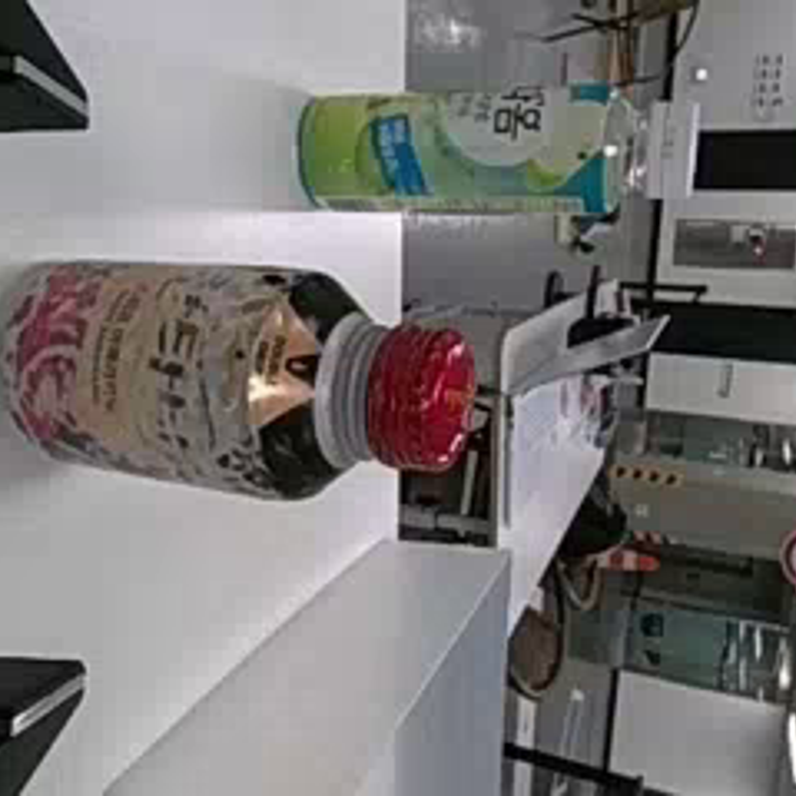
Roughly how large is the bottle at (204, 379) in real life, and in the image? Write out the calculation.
True span ≈ 12.8 cm
Edge pixels: (4, 369), (467, 394)
Apparent span = √((467 − 4)² + (394 − 369)²) = 464 px
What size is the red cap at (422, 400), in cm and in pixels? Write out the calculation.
True span ≈ 3.5 cm
Edge pixels: (422, 330), (422, 469)
Apparent span = 469 − 330 = 139 px
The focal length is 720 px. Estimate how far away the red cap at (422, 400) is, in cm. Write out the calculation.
Distance from the camera = focal length × true span ÷ apparent span = 720 × 3.5 ÷ 139 = 18.1 cm
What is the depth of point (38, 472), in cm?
22.3
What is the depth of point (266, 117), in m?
0.318
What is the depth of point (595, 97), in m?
0.300
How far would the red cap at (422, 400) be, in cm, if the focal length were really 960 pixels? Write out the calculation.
Distance from the camera = focal length × true span ÷ apparent span = 960 × 3.5 ÷ 139 = 24.2 cm
